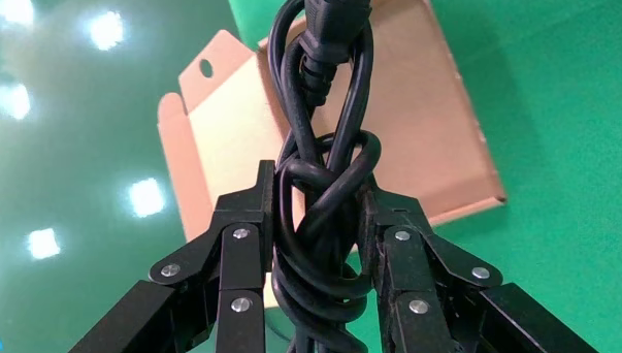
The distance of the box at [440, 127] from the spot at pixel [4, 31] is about 247.5cm.
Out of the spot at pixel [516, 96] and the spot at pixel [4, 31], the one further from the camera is the spot at pixel [4, 31].
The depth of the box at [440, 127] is 44.2cm.
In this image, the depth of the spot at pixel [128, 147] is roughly 171.9cm.
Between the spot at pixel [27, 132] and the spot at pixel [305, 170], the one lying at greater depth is the spot at pixel [27, 132].
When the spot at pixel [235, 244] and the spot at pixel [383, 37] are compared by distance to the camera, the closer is the spot at pixel [235, 244].
